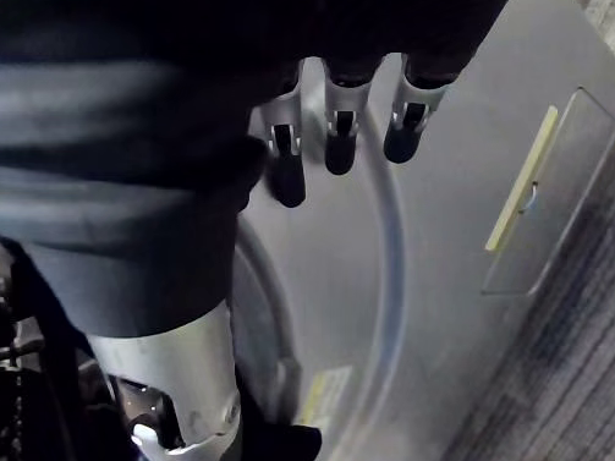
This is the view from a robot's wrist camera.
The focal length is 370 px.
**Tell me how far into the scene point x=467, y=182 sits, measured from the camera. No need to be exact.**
~231mm.

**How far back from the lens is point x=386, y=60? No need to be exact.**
~166mm.

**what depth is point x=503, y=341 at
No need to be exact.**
~377mm.

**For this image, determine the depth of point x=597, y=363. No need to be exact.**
~351mm.

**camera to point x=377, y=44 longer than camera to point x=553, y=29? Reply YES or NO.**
NO.

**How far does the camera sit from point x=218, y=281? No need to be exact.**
~76mm.

